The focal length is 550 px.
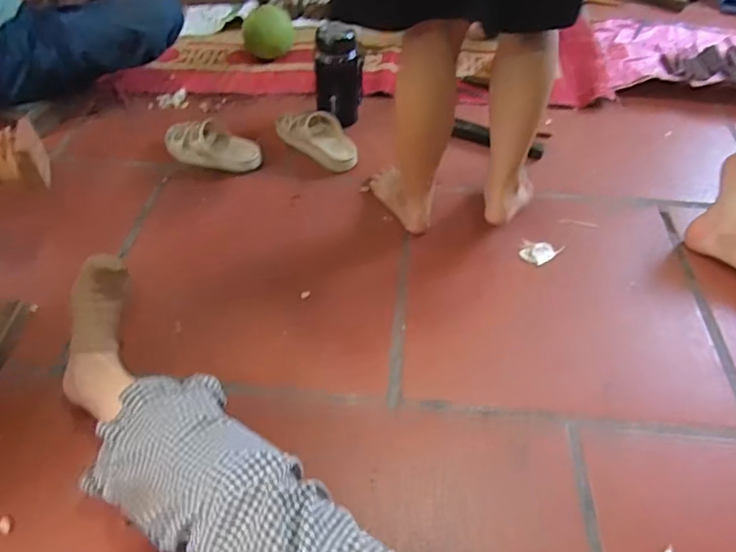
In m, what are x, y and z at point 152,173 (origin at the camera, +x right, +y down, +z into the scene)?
(-0.461, -0.220, 1.166)

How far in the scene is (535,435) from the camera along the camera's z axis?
755 mm

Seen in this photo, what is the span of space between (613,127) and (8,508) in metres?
1.294

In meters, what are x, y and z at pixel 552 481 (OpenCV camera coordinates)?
(0.241, 0.268, 0.714)

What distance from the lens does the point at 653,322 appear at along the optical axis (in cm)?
90.0

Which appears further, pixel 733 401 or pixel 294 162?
pixel 294 162

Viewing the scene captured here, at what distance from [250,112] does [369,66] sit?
40.0 centimetres

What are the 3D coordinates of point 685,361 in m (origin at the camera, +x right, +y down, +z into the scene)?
(0.488, 0.131, 0.843)

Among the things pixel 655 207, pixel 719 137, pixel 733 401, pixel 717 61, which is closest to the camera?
pixel 733 401

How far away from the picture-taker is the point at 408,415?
787 millimetres

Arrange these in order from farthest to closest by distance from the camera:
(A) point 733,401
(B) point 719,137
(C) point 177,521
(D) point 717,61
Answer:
(D) point 717,61
(B) point 719,137
(A) point 733,401
(C) point 177,521

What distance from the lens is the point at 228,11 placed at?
5.489 ft

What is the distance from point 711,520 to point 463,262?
1.791 feet

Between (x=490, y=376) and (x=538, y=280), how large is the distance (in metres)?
0.207

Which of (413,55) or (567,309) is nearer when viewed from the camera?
(413,55)

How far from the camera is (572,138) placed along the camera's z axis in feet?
3.941

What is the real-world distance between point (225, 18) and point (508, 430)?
1.449 meters

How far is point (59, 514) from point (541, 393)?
0.680 m

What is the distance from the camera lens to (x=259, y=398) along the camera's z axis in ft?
2.550

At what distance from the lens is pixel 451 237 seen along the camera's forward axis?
1072 millimetres

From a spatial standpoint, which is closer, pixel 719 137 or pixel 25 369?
pixel 25 369

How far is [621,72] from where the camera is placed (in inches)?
55.73

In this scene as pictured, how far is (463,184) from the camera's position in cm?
114.0
